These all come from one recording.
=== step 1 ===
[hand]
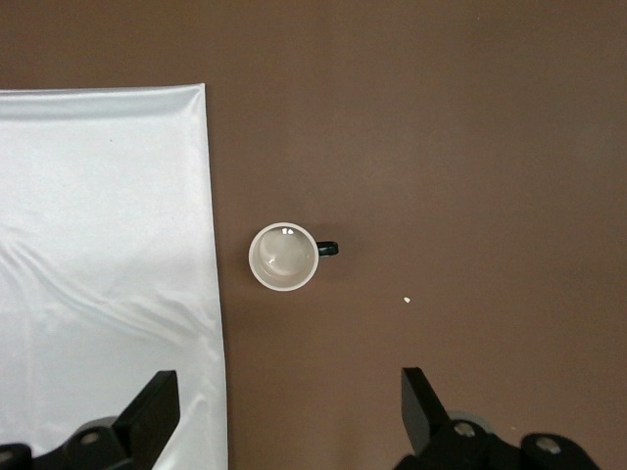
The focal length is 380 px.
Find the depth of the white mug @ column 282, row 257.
roughly 0.604 metres

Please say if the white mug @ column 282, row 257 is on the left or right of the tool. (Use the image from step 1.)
left

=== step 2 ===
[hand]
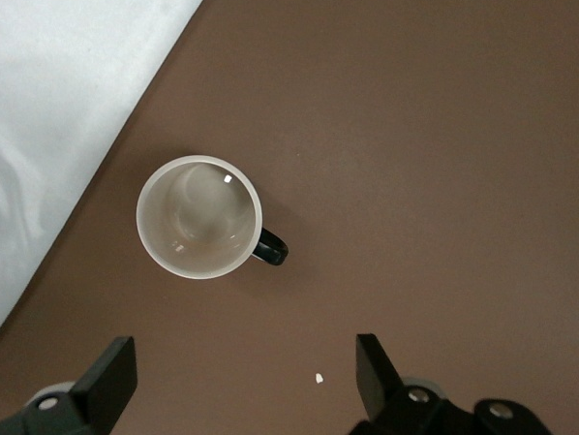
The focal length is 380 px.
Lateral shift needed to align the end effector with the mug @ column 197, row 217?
left by 0.060 metres

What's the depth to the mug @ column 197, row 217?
roughly 0.369 metres

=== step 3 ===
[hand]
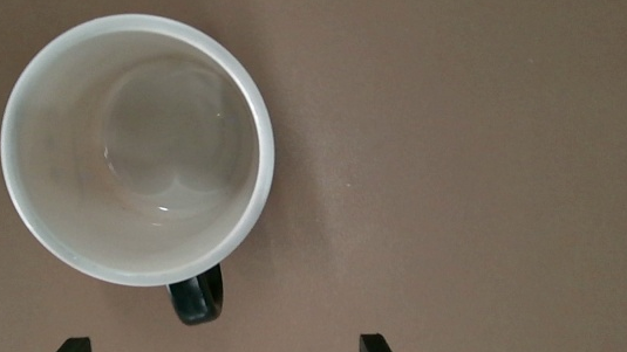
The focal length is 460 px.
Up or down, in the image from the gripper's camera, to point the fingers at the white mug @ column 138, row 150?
up

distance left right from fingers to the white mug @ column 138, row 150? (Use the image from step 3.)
left by 0.052 metres

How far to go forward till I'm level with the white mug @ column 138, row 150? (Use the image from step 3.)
roughly 0.088 metres

